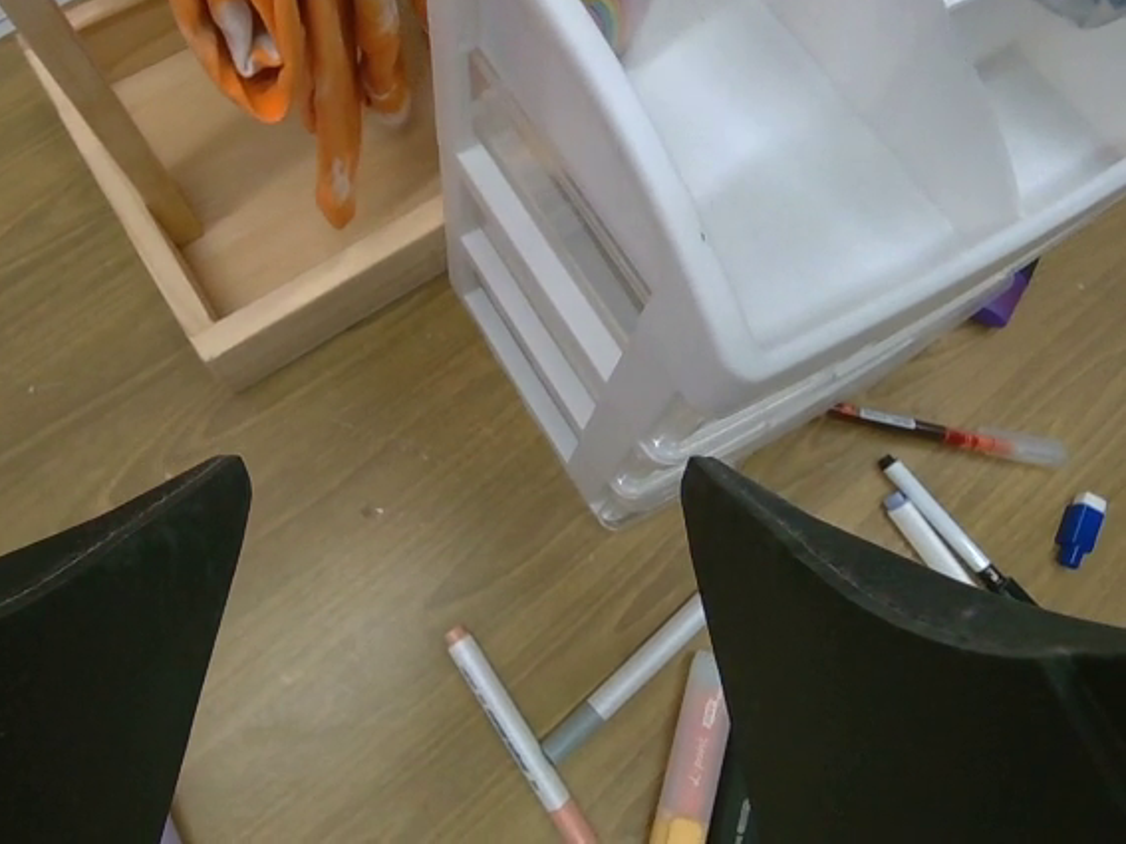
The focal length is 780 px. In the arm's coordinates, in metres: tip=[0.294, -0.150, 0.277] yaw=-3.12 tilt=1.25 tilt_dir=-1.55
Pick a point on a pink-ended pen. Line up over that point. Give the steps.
Pink-ended pen: at (487, 690)
Spot straight below the gripper: (476, 605)
Gap right in the image ≈ 0.006 m
Gap up in the image ≈ -0.039 m
Image right, in the arm's axes = (cos(yaw), sin(yaw)) = (cos(-3.12), sin(-3.12)) = (-1.000, -0.022)
Image up, in the arm's axes = (-sin(yaw), cos(yaw)) = (0.022, -1.000)
Move = gap right · image right + gap up · image up = 0.006 · (-1.000, -0.022) + (-0.039) · (0.022, -1.000) = (-0.007, 0.039) m
Goal = tip + move = (0.294, -0.150) + (-0.007, 0.039) = (0.287, -0.111) m
Length of the move = √((-0.007)² + 0.039²) = 0.040 m
Lined up already (within 0.02 m)? 0.040 ≥ 0.02, so no
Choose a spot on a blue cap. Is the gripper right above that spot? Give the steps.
Blue cap: at (1083, 515)
Spot straight below the gripper: (476, 605)
Gap right in the image ≈ 0.314 m
Gap up in the image ≈ 0.044 m
Image right, in the arm's axes = (cos(yaw), sin(yaw)) = (cos(-3.12), sin(-3.12)) = (-1.000, -0.022)
Image up, in the arm's axes = (-sin(yaw), cos(yaw)) = (0.022, -1.000)
Move = gap right · image right + gap up · image up = 0.314 · (-1.000, -0.022) + 0.044 · (0.022, -1.000) = (-0.313, -0.051) m
Goal = tip + move = (0.294, -0.150) + (-0.313, -0.051) = (-0.019, -0.201) m
Length of the move = √((-0.313)² + (-0.051)²) = 0.317 m
Lined up (within 0.02 m)? 0.317 ≥ 0.02, so no
